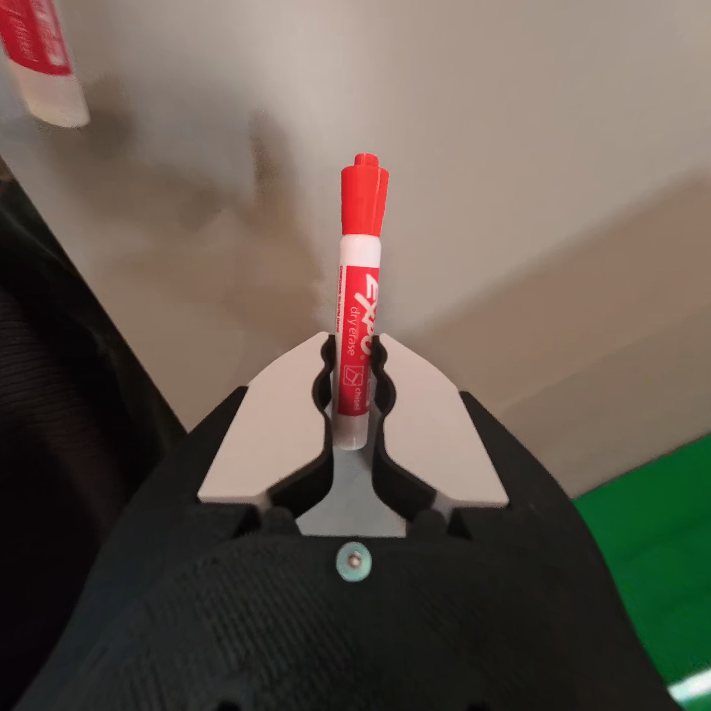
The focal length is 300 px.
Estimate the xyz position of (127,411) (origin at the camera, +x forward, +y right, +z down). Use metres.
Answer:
(0.249, -0.190, 0.047)

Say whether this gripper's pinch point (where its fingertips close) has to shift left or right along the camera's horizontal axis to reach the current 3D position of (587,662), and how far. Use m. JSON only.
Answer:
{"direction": "right", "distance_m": 0.032}

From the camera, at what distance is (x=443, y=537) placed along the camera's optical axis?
5.5 cm

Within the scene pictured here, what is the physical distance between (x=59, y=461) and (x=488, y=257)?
0.318 meters

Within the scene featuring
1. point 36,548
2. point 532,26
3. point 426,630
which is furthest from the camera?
point 36,548

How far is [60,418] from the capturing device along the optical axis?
208 mm

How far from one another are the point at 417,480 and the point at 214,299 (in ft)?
0.592

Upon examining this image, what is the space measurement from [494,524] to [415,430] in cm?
2.8

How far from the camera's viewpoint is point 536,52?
17.0 cm

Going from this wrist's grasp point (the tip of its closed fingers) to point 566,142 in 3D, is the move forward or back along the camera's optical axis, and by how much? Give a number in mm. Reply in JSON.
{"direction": "forward", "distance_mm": 27}

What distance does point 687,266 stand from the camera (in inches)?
6.76

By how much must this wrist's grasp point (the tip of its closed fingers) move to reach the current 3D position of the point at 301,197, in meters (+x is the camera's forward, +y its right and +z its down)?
(0.042, -0.033, -0.092)

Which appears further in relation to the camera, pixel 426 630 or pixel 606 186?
pixel 606 186

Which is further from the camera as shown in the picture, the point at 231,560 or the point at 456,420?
the point at 456,420

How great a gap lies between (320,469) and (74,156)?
10.63 inches

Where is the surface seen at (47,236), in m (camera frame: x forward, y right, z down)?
(0.264, -0.272, -0.105)

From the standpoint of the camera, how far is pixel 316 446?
7.6cm

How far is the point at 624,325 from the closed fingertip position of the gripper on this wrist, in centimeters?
16.3

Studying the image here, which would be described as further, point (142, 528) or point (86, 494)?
point (86, 494)

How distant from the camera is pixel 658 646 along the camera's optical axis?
0.100 metres

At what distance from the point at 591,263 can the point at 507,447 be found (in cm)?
16.1

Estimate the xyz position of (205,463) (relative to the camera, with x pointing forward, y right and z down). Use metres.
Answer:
(0.071, -0.036, 0.026)

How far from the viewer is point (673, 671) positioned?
0.093m

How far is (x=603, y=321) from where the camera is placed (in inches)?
7.01

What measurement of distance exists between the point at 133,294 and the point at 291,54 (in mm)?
182

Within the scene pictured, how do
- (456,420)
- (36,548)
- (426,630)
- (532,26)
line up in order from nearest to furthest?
(426,630) → (456,420) → (532,26) → (36,548)

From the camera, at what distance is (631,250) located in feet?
0.570
